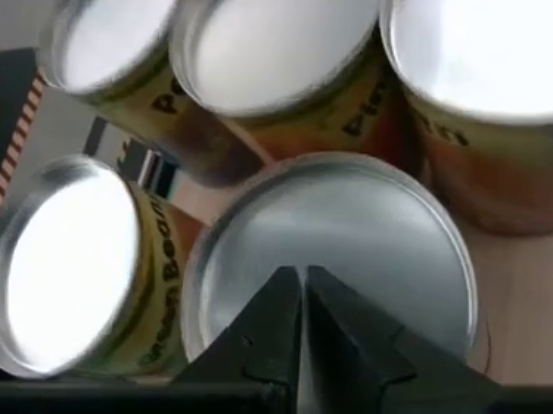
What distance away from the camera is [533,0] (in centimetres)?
10.9

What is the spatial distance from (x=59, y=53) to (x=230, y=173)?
0.089m

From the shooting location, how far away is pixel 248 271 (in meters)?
0.119

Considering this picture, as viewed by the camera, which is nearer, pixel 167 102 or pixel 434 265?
pixel 434 265

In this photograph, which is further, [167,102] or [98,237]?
[167,102]

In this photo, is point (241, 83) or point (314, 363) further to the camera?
point (241, 83)

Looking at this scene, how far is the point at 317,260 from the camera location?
0.373 ft

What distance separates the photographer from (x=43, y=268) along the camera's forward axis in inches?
5.56

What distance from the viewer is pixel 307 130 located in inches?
5.33

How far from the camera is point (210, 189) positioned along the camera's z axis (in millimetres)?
245

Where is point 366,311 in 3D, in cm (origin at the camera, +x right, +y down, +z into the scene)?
(1.5, 1.8, 8.1)

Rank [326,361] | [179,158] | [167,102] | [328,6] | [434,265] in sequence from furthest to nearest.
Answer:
[179,158]
[167,102]
[328,6]
[434,265]
[326,361]

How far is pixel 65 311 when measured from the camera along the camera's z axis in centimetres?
13.1

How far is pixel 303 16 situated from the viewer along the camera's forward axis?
13.4 centimetres

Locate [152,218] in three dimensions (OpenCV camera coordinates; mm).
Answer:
(-36, 3, 138)

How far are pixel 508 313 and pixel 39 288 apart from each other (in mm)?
160

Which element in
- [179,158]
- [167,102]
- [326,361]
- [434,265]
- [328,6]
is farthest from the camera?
[179,158]

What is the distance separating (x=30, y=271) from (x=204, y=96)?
2.98 inches

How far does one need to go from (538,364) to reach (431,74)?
4.56 inches

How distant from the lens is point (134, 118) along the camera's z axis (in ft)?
0.579

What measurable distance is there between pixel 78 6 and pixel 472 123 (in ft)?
0.522

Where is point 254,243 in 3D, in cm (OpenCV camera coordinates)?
(-0.6, 0.9, 12.1)

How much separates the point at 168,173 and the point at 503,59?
0.368 meters
